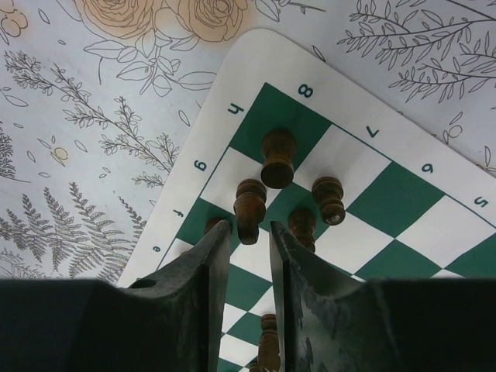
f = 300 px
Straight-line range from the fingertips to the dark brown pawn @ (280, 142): 4.4 centimetres.
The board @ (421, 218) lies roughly 9.8 centimetres from the fingertips.
